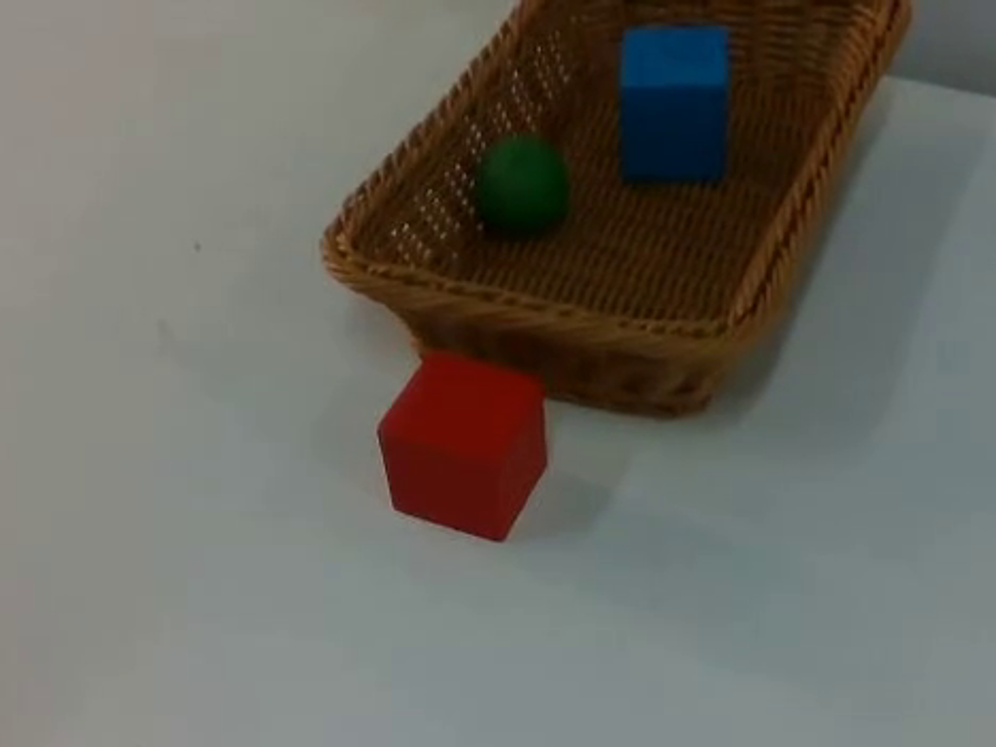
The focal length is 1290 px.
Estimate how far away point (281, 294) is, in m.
0.61
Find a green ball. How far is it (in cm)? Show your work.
Pixel: (522, 175)
Edge pixels: (522, 135), (522, 235)
Apparent span = 235 − 135 = 100 px
Actual span ≈ 4.5 cm
Distance = focal length × actual span ÷ apparent span = 1290 × 4.5 ÷ 100 = 58.0 cm
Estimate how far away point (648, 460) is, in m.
0.54
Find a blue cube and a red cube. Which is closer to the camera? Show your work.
Blue cube: pixel (673, 75), depth ≈ 59.7 cm
Red cube: pixel (465, 437), depth ≈ 47.8 cm
Depths: 47.8 < 59.7
Answer: red cube
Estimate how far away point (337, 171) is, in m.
0.67
